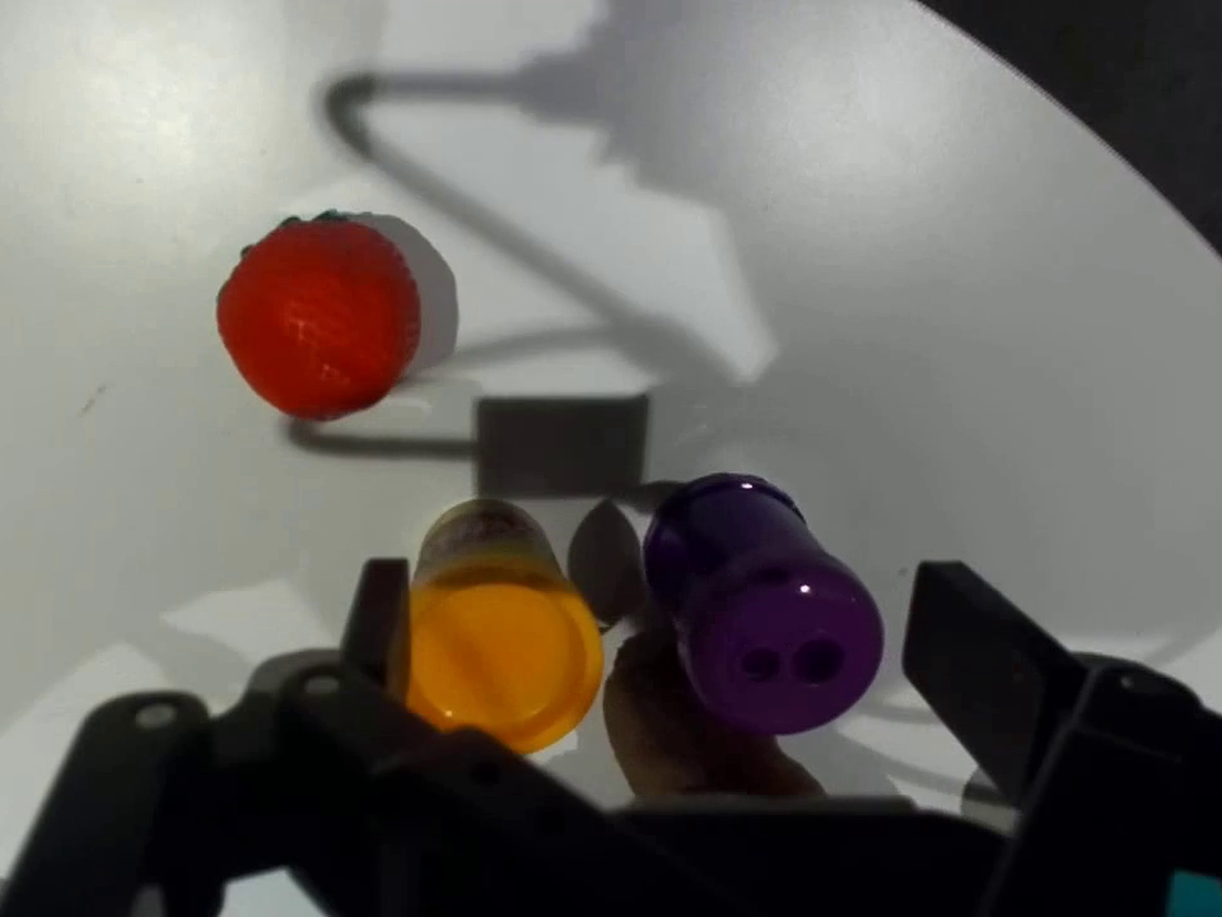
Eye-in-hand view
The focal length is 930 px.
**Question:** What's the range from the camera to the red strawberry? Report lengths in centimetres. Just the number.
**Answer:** 19.7

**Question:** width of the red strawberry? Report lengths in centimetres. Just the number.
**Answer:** 4.6

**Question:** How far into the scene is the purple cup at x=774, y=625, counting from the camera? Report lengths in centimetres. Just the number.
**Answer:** 21.1

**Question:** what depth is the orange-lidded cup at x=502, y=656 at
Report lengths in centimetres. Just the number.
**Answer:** 21.1

